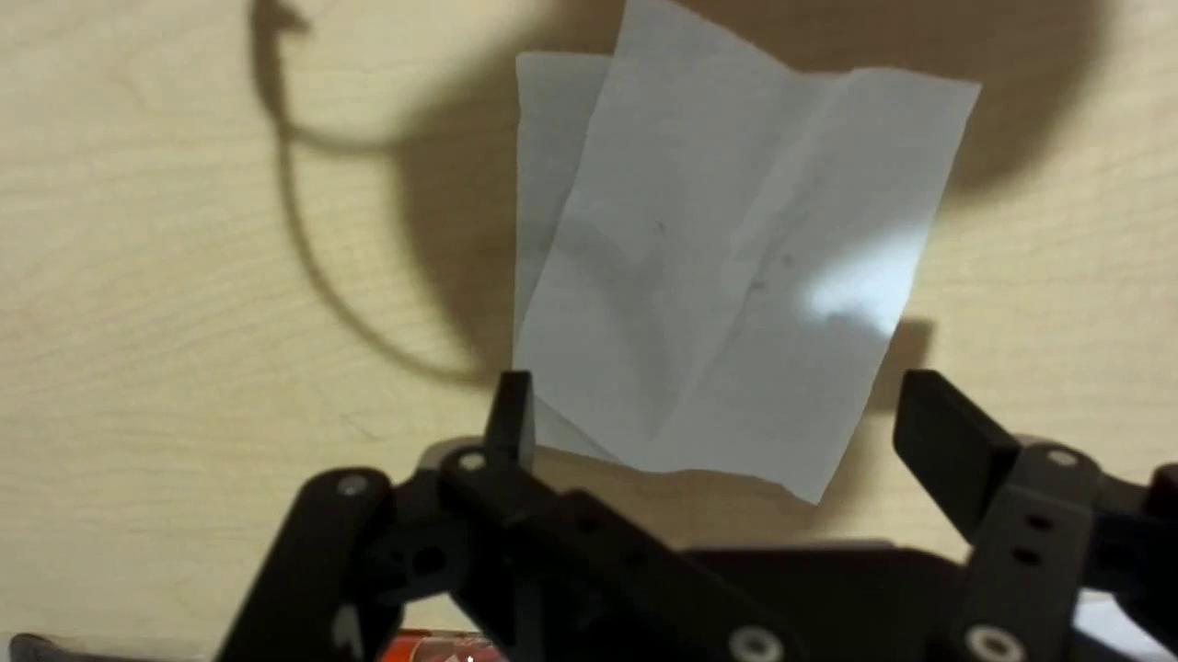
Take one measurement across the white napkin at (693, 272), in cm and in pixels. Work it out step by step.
True size ≈ 16.5 cm
Endpoints: (640, 468), (755, 50)
Apparent size = √((755 − 640)² + (468 − 50)²) = 434 px
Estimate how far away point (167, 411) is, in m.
0.318
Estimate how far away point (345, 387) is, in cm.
29.4
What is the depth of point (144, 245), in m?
0.279
